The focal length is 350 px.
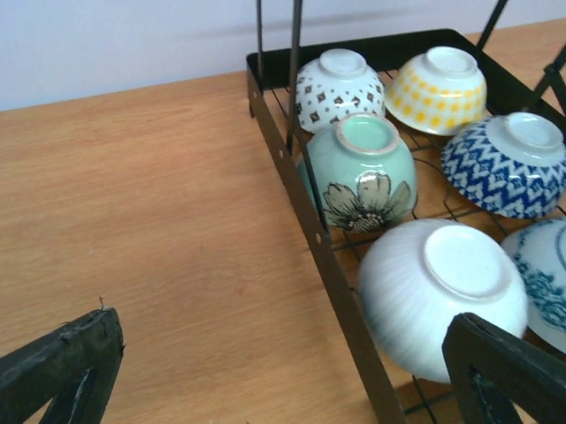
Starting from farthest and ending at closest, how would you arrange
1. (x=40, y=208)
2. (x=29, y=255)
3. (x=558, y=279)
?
(x=40, y=208) → (x=29, y=255) → (x=558, y=279)

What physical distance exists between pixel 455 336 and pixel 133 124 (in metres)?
0.42

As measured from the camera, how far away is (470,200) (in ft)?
1.07

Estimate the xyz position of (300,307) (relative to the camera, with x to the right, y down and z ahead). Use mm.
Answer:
(17, 82, 288)

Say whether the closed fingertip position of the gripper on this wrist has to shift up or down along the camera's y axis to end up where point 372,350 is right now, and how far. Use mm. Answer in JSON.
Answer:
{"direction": "down", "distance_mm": 50}

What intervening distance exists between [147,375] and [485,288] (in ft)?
0.79

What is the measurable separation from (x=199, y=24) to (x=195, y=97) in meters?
0.09

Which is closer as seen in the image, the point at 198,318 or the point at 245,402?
the point at 245,402

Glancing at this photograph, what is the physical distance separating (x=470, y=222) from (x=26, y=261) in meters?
0.41

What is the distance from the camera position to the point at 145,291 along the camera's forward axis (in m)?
0.29

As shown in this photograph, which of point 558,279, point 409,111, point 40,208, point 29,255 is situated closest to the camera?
point 558,279

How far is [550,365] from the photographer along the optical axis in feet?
0.21

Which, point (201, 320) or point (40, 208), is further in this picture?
point (40, 208)

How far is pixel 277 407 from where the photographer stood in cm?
24.3

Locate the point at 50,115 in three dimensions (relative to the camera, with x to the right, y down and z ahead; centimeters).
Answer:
(-28.7, -11.8, 42.9)

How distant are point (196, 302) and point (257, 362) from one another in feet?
0.23

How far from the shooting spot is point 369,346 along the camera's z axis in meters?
0.21

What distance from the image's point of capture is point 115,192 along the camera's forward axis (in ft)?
1.17

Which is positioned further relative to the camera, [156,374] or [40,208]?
[40,208]

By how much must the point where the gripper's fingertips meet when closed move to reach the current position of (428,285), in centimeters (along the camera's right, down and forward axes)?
(8.9, 1.2, 11.2)

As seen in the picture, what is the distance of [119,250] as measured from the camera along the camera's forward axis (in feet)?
1.04

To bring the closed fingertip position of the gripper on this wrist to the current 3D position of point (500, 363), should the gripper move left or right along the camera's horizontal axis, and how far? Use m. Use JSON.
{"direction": "right", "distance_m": 0.045}

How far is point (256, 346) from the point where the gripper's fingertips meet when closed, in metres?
0.19

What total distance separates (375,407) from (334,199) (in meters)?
0.15

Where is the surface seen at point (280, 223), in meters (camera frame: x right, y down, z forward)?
(0.001, 0.014, 0.338)

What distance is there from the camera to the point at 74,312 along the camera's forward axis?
0.28 meters

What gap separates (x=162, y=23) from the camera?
41.5cm
